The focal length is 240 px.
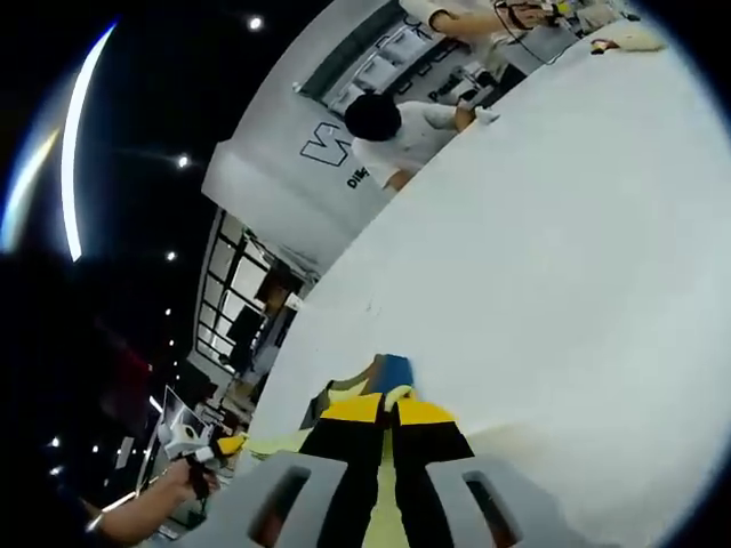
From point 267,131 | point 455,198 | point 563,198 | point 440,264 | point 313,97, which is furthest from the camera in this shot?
point 267,131

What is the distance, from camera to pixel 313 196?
2.47 metres

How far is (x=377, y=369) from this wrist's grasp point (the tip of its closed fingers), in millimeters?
145

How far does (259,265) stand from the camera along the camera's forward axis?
3653mm

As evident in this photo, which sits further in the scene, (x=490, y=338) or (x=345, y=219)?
(x=345, y=219)

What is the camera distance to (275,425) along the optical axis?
0.48 meters

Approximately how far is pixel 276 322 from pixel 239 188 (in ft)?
5.14

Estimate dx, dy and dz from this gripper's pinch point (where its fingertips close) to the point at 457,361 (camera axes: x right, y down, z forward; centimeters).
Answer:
(5.9, 1.1, 7.2)

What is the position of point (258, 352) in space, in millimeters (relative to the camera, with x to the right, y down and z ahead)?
(-1239, 684, 2229)

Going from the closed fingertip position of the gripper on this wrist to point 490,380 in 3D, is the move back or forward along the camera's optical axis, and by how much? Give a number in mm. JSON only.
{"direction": "forward", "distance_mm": 31}

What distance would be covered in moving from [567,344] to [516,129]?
1.475ft

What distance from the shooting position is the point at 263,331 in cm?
254.7

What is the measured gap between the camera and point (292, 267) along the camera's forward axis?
2.49m

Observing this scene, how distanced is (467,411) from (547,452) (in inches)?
2.95

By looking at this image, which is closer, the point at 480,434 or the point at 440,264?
the point at 480,434

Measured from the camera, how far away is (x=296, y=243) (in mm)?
2599

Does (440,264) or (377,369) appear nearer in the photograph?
(377,369)

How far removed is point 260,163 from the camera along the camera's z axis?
2202mm

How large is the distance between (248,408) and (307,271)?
2747 mm

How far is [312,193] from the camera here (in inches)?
96.88

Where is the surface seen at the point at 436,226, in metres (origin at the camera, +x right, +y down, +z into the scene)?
(0.103, -0.105, 0.407)

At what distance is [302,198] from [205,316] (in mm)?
4159

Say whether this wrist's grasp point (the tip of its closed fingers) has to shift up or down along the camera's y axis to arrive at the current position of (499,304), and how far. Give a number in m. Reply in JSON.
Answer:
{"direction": "up", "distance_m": 0.039}

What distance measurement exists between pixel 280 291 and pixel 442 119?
230.7cm

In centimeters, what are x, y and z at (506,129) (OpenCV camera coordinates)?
(28.1, -34.4, 39.3)

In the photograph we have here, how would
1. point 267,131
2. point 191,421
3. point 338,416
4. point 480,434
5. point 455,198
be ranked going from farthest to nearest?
point 267,131 → point 191,421 → point 455,198 → point 480,434 → point 338,416

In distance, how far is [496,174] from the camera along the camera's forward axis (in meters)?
0.33
